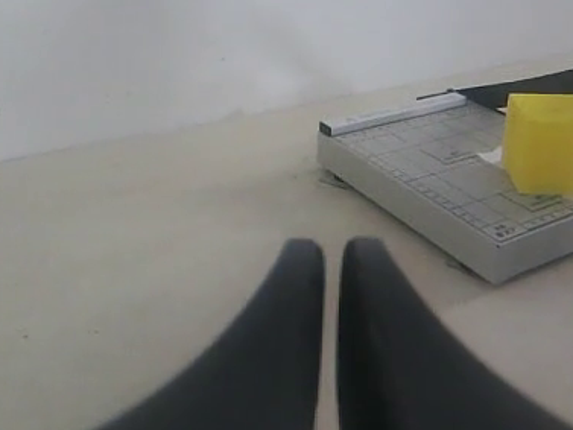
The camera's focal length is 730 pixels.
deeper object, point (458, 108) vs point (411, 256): point (458, 108)
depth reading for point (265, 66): 0.76 m
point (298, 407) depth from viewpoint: 0.07 m
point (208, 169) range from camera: 0.66 m
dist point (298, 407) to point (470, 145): 0.58 m
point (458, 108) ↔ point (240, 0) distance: 0.24 m
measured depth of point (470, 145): 0.62 m
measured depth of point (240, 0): 0.71 m
